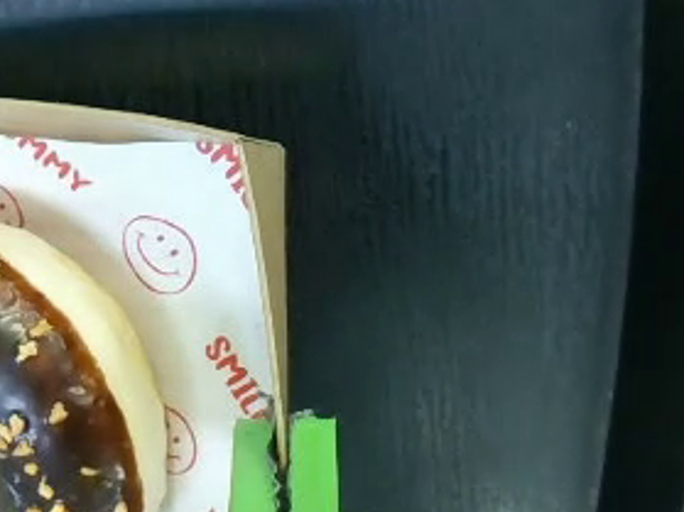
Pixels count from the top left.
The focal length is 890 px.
Q1. Estimate the distance between the camera and point (540, 133). Use centimetres. Tell me briefly.
A1. Its depth is about 20.7 centimetres.

Q2. Estimate how far from the lens point (680, 155) is. Use centimetres. Tell me briefly.
A2. Its depth is about 19.7 centimetres.

Q3. Give me the range from the camera to point (150, 241). Use centimetres. Tell me briefly.
A3. Looks like 16.2 centimetres.

Q4. What is the distance between the camera and point (20, 94) (centimetres)? Tell me briefly.
A4. Point (20, 94) sits about 20.4 centimetres away.

Q5. Point (484, 474) closer than 10 centimetres to the lens? Yes or no?
A5. No.

